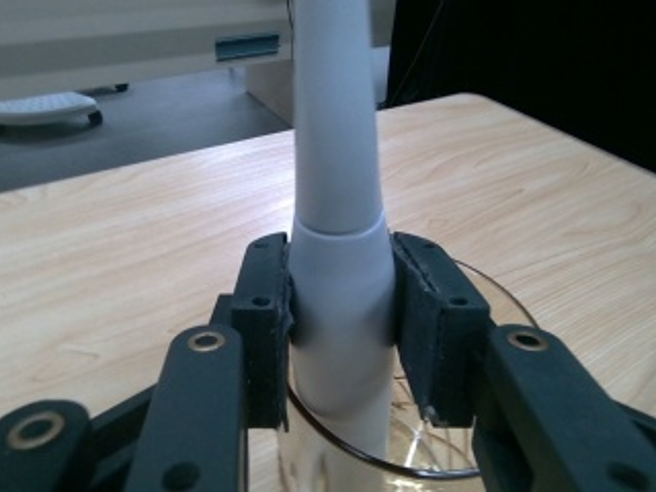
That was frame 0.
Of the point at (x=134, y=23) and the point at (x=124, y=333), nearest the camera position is the point at (x=124, y=333).
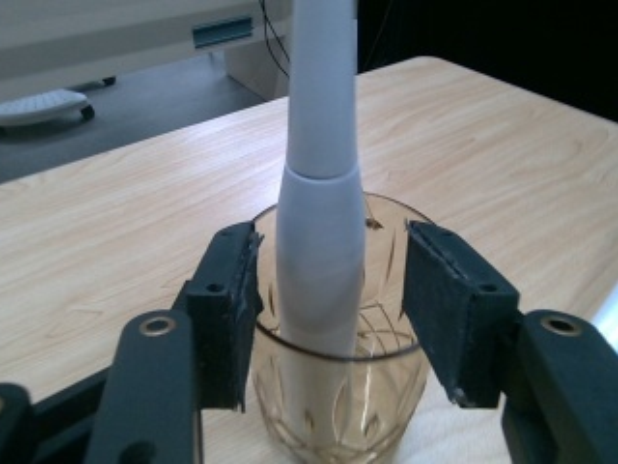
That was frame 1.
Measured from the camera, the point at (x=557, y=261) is 28 centimetres away.
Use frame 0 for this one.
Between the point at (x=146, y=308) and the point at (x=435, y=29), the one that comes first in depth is the point at (x=146, y=308).
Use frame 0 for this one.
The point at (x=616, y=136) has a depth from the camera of 110 centimetres.
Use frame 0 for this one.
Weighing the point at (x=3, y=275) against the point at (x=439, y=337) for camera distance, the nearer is the point at (x=439, y=337).
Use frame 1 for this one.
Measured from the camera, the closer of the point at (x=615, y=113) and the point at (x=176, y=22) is the point at (x=615, y=113).
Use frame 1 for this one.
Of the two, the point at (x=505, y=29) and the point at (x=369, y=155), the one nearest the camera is the point at (x=369, y=155).
